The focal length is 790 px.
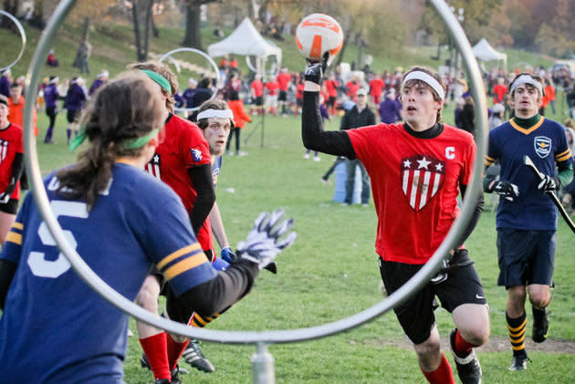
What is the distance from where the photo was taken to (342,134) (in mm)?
5164

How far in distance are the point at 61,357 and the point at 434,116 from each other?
3232 millimetres

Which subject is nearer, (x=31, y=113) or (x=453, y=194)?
(x=31, y=113)

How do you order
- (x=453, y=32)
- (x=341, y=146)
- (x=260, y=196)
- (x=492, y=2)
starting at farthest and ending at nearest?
(x=492, y=2), (x=260, y=196), (x=341, y=146), (x=453, y=32)

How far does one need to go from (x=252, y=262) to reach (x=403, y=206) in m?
2.03

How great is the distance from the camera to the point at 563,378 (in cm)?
630

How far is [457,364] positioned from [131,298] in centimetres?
321

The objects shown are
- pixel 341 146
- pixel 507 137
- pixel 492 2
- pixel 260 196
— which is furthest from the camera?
pixel 492 2

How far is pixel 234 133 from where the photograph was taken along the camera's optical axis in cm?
2584

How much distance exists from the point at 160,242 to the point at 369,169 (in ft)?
8.43

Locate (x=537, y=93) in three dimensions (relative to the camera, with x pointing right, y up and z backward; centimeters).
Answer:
(215, 85, -678)

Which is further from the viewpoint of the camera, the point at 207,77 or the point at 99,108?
the point at 207,77

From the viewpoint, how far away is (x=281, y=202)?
1617 cm

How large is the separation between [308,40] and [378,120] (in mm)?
32547

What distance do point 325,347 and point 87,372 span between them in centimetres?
449

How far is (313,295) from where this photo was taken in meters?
9.09

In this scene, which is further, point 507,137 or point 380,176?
point 507,137

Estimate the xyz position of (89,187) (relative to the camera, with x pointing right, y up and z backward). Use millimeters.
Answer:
(-735, 17, -2924)

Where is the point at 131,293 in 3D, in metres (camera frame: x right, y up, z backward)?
(-0.59, -0.38, -2.97)

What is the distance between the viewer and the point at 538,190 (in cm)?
666

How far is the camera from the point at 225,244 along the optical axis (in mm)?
6098

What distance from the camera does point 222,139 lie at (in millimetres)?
6410

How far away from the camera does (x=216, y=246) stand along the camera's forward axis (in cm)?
1179
